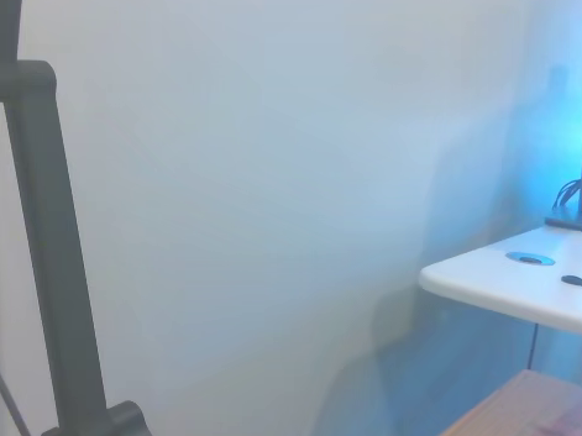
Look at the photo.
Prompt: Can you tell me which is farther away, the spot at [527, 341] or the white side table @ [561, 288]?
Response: Probably the spot at [527, 341].

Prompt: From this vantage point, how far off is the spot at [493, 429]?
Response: Roughly 60.4 centimetres.

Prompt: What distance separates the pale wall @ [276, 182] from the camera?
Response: Looks like 85.0 centimetres.

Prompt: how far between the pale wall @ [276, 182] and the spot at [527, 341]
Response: ~113.1 centimetres

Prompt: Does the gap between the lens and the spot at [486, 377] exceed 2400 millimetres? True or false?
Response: False

